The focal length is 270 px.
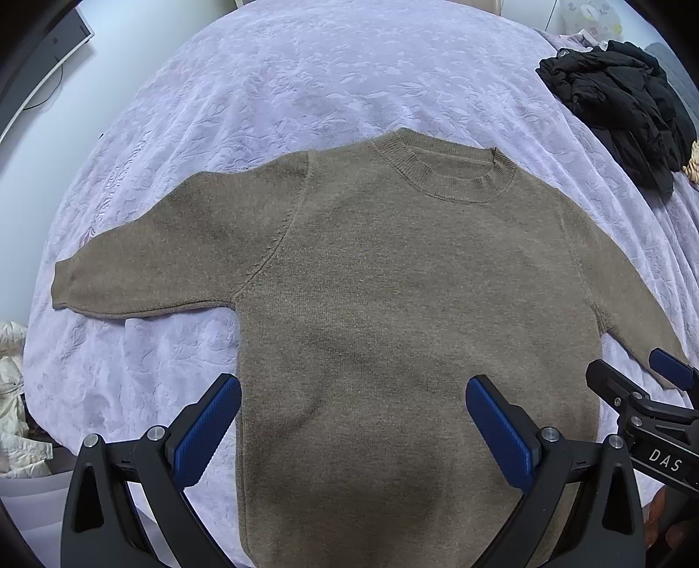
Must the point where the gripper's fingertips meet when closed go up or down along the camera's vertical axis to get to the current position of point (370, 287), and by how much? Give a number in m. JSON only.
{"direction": "up", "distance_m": 0.043}

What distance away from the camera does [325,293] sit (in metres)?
0.244

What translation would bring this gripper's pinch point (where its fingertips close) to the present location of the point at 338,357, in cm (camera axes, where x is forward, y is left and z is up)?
(9.6, 1.0, -1.7)

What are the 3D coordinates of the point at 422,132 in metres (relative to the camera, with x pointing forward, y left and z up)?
(0.295, -0.094, 0.215)

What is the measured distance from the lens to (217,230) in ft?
0.806

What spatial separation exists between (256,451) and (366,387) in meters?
0.121

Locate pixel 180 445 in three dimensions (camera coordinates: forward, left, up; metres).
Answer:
(0.061, 0.052, -0.046)

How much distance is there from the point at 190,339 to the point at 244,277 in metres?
0.089

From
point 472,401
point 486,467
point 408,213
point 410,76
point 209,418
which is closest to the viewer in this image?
point 209,418

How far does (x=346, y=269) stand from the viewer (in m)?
0.251

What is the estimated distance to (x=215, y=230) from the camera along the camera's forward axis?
0.246 metres

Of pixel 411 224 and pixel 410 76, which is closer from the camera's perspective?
pixel 411 224

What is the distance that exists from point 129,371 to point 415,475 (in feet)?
1.080

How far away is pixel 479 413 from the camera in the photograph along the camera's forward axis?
0.093 metres

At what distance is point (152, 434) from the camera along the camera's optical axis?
0.206 ft

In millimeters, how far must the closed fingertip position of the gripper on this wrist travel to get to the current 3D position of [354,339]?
99

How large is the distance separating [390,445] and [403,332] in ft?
0.335

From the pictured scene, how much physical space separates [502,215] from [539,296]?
102 millimetres

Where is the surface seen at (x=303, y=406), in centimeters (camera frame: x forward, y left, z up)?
(21.9, 4.1, -9.6)

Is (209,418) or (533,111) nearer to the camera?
(209,418)

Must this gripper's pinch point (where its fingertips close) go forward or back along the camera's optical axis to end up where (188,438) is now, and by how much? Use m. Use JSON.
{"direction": "back", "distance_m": 0.065}

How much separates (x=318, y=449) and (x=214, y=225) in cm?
23.9

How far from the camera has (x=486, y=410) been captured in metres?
0.088

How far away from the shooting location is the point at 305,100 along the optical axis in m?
0.316

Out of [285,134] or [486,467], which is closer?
[486,467]

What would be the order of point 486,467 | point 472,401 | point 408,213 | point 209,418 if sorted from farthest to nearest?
point 408,213 → point 486,467 → point 472,401 → point 209,418

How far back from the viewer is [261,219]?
10.18 inches
